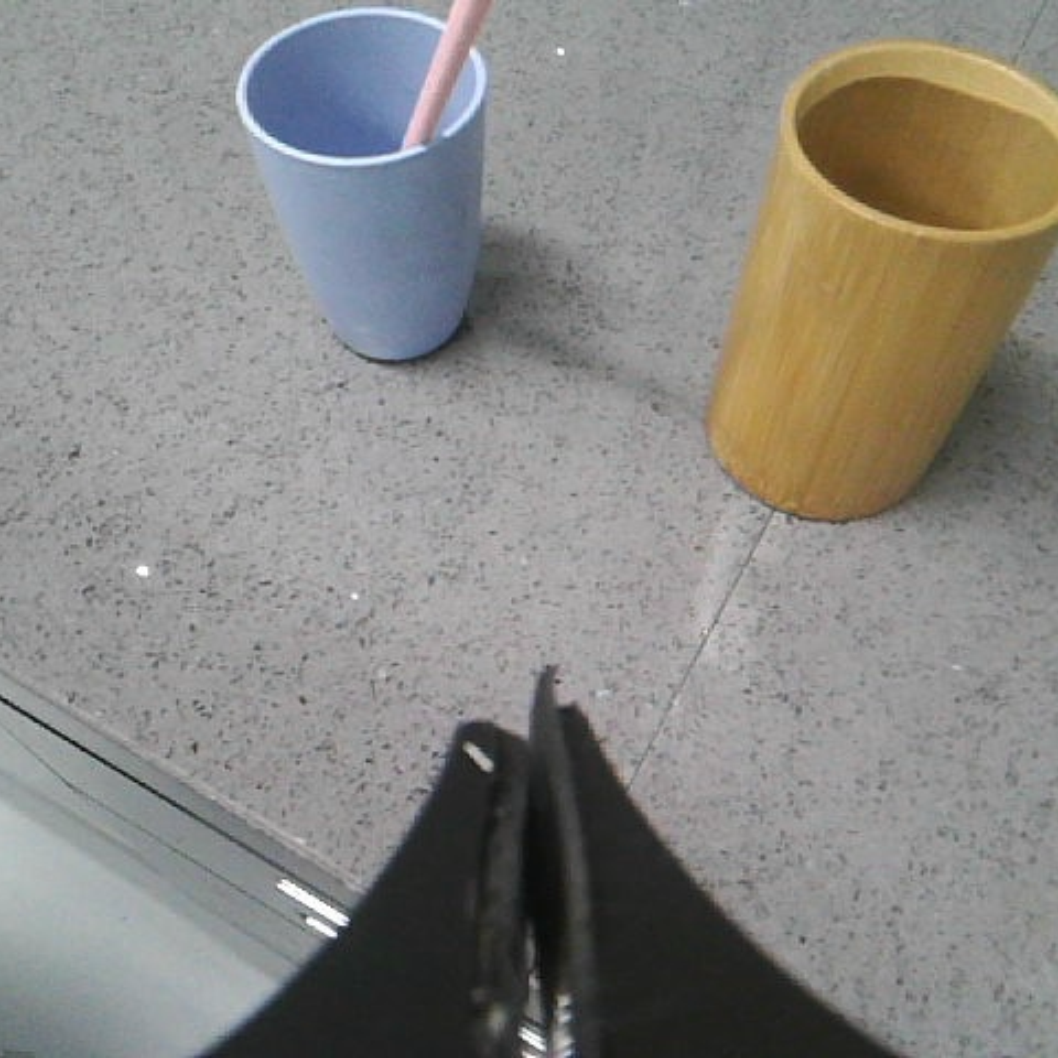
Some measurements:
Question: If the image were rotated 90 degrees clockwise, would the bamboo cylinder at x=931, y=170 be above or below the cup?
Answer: below

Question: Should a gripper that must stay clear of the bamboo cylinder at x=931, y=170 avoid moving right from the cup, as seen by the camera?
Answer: yes

